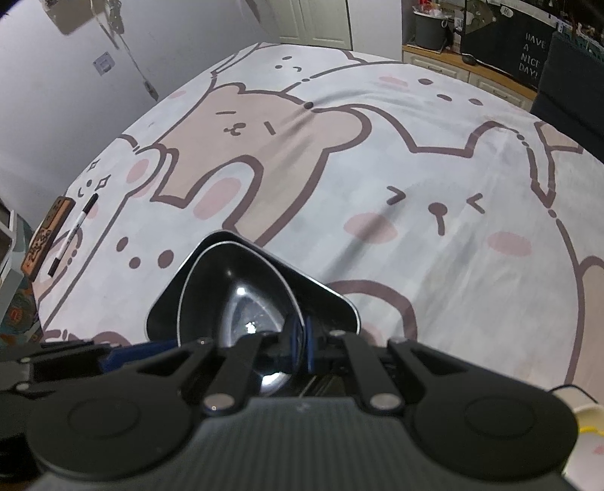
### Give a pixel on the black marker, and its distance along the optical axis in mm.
[72, 234], 338 mm

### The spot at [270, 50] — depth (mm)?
505 mm

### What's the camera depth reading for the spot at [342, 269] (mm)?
234 mm

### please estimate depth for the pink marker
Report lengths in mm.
I can't tell, because I don't see any pink marker.

